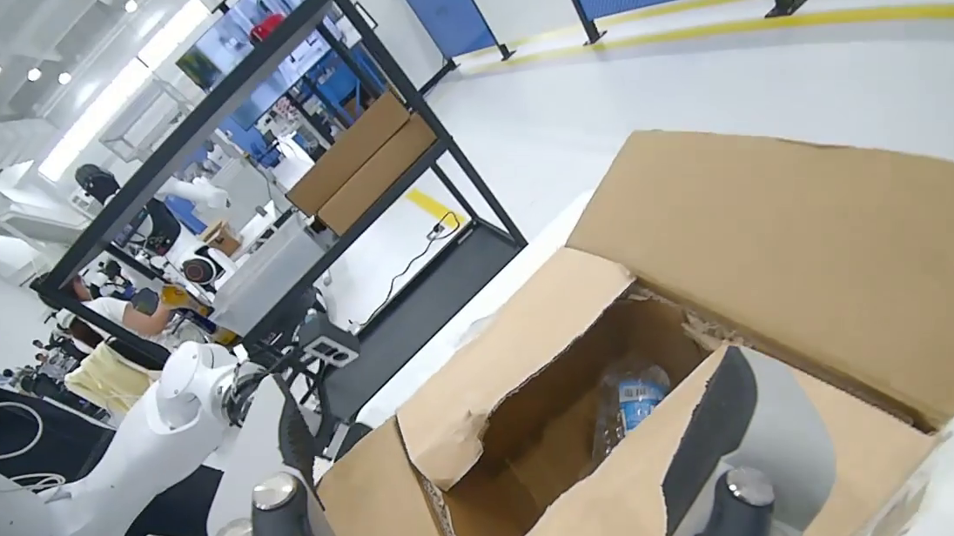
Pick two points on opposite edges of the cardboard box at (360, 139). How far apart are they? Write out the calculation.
Physical size ≈ 29.5 cm
Edge pixels: (295, 205), (399, 102)
Apparent size = √((399 − 295)² + (205 − 102)²) = 146 px
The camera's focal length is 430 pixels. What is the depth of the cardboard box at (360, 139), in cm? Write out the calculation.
Depth = focal length × physical size ÷ apparent size = 430 × 29.5 ÷ 146 = 86.9 cm
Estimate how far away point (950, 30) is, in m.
1.249
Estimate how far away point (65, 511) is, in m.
0.477
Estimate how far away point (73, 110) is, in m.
3.618
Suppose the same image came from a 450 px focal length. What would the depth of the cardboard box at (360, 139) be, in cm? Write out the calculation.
Depth = focal length × physical size ÷ apparent size = 450 × 29.5 ÷ 146 = 90.9 cm
